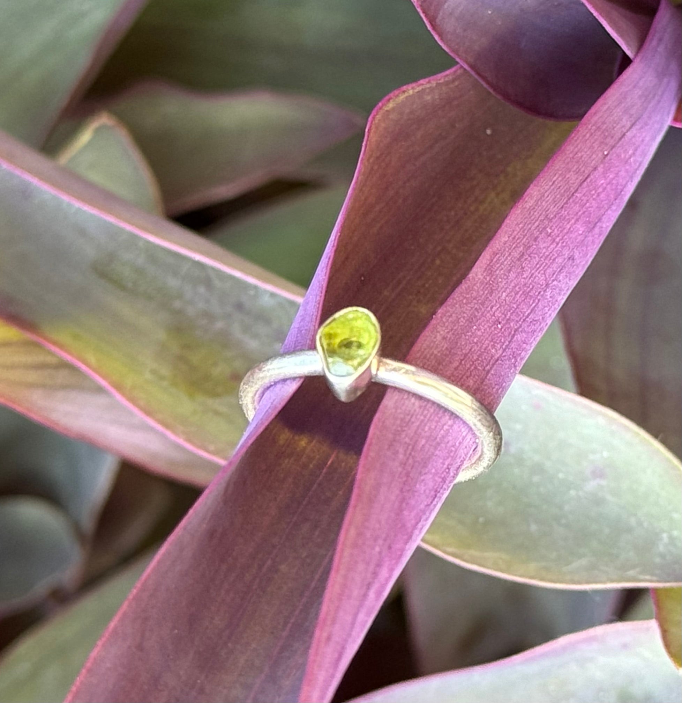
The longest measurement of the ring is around 19 millimetres.
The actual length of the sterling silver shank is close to 19 millimetres.
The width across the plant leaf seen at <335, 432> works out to 18 millimetres.
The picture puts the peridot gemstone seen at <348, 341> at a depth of 88 millimetres.
